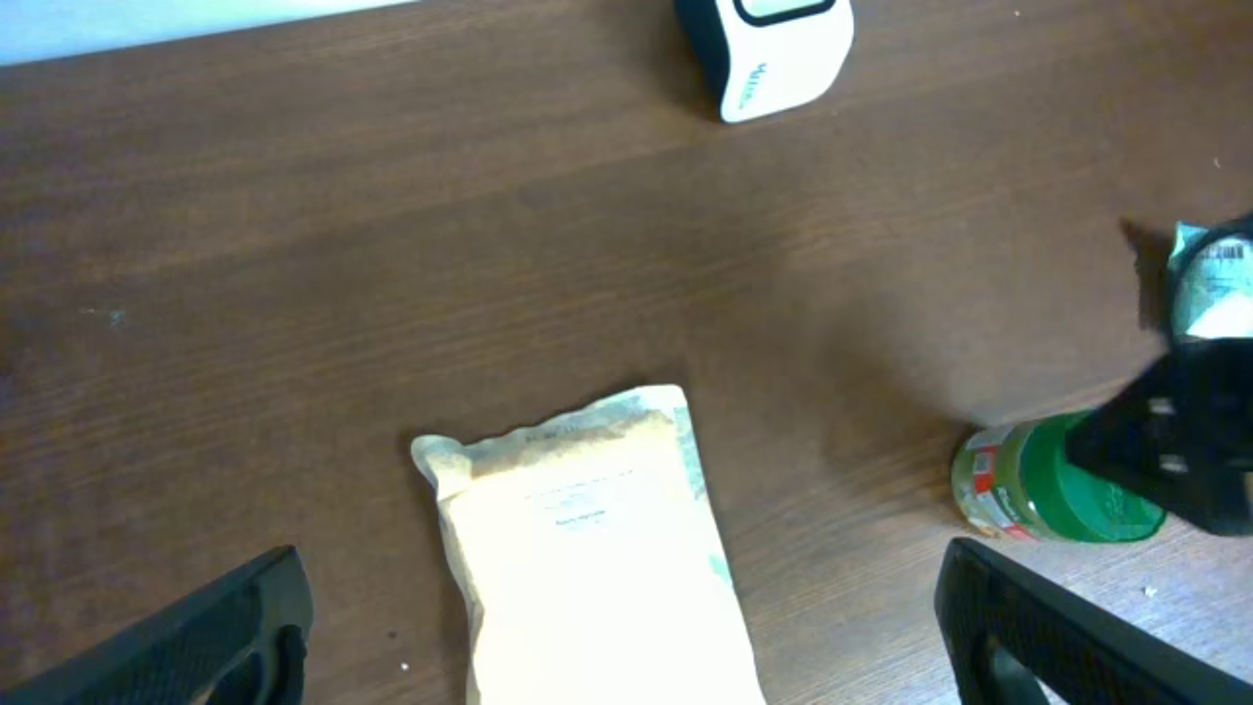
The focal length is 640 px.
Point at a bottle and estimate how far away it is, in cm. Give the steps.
Location: (1028, 496)
Edges: (1058, 416), (1058, 539)
Size in pixels = 539 − 416 = 123 px
Physical size ≈ 6.2 cm
Distance = focal length × physical size ÷ size in pixels = 640 × 6.2 ÷ 123 = 32.3 cm
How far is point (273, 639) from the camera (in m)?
0.086
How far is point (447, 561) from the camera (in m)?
0.331
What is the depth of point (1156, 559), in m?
0.394
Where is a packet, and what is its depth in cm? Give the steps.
Location: (576, 517)
Edges: (467, 598), (719, 541)
Size in pixels = √((719 − 467)² + (598 − 541)²) = 258 px
Physical size ≈ 13.3 cm
Distance = focal length × physical size ÷ size in pixels = 640 × 13.3 ÷ 258 = 33.0 cm
